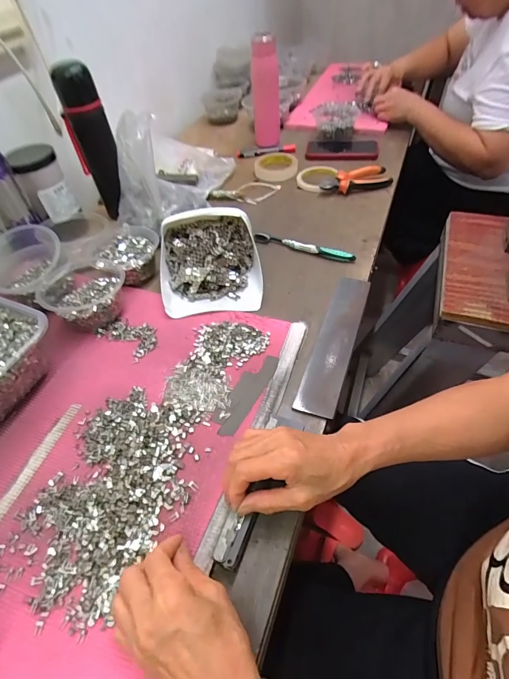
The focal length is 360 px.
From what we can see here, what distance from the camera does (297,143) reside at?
102.5cm

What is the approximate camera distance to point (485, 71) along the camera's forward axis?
0.797 m

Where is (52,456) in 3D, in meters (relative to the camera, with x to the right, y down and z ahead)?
(-0.228, 0.132, 0.407)

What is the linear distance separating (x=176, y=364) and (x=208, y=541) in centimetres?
21.5

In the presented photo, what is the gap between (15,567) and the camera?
33.8 centimetres

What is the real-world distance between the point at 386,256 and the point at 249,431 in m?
1.379

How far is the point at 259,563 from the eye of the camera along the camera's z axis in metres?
0.337

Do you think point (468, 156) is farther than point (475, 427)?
Yes

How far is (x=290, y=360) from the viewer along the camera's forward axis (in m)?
0.469

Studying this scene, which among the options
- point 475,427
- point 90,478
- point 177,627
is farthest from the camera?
point 90,478

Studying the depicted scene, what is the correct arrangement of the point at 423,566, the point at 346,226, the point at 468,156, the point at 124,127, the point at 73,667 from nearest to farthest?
the point at 73,667 → the point at 423,566 → the point at 124,127 → the point at 346,226 → the point at 468,156

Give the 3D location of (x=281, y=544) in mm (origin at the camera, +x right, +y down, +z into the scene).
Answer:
(26, 196, 345)

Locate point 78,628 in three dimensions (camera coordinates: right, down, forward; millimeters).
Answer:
(-149, 244, 304)

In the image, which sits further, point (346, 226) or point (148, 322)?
point (346, 226)

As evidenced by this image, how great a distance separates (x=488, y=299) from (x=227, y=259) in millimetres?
417

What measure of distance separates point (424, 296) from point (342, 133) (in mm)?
455

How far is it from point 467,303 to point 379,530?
373 millimetres

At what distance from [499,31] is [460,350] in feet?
2.455

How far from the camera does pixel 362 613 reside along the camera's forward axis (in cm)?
48.5

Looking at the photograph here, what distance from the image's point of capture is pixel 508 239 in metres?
0.636

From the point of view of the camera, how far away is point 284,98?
1.048 m

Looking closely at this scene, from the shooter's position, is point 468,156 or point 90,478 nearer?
point 90,478

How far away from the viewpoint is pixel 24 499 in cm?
37.8
